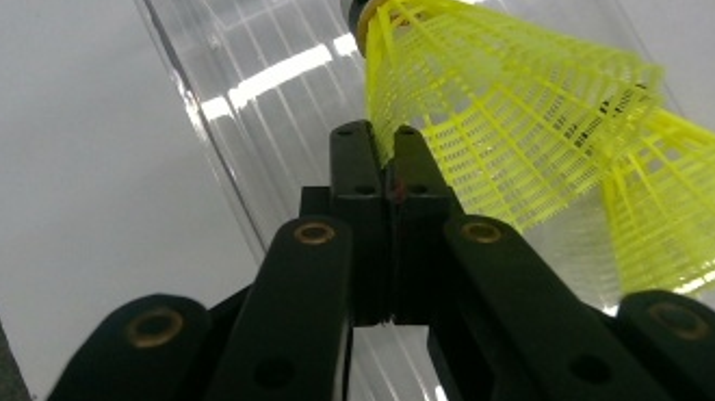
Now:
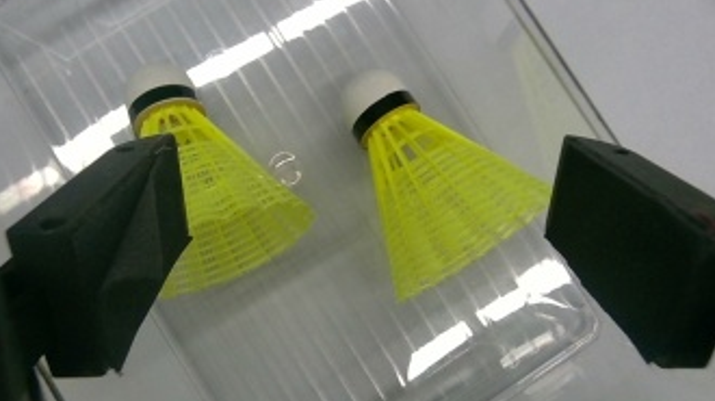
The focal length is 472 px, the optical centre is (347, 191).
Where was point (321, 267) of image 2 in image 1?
hidden
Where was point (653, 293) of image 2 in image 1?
on the gripper
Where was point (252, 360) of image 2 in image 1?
[427, 367]
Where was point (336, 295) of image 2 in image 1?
hidden
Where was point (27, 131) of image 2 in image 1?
[209, 91]
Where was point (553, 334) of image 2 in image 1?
out of view
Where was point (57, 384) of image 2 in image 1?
hidden
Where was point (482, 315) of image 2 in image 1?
hidden
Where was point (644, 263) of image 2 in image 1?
on the gripper
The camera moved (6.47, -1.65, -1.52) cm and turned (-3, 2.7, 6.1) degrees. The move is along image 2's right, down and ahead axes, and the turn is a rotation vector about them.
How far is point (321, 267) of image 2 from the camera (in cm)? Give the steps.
Same point in image 1: hidden, so can't triangulate
Depth: about 19.1 cm
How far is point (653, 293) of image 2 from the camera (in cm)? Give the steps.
Same point in image 1: it moves with the camera, so can't triangulate
Depth: about 7.6 cm
